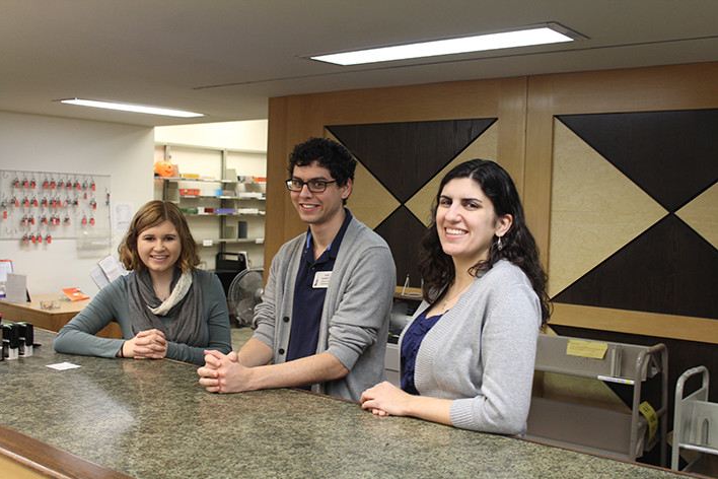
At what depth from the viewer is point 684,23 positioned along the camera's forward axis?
275 cm

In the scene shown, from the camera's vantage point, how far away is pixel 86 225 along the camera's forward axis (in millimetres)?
6922

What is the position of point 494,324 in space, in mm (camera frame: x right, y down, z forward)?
(311, 195, 1531)

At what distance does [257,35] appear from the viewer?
3128 mm

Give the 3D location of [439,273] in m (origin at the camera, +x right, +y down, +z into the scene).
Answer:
(0.23, 0.10, 1.90)

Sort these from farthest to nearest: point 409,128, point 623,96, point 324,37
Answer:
point 409,128
point 623,96
point 324,37

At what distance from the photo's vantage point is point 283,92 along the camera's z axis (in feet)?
16.2

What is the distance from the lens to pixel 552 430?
396 centimetres

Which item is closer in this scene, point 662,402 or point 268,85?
point 662,402

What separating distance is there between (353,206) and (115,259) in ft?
9.03

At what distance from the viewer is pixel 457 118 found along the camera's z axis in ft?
14.3

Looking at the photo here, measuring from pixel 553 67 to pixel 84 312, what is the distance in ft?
9.09

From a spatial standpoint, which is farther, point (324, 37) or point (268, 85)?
point (268, 85)

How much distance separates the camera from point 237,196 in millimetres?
9961

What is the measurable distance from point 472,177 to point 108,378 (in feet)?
4.05

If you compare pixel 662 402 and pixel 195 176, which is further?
pixel 195 176

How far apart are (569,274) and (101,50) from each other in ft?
9.63

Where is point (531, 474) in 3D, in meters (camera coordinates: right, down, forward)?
(0.34, 0.47, 1.33)

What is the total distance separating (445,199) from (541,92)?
2.51 m

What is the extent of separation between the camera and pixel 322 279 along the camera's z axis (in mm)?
2185

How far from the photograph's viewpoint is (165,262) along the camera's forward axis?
245 cm

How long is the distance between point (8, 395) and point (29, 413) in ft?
0.68

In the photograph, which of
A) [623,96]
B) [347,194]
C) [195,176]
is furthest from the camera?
[195,176]
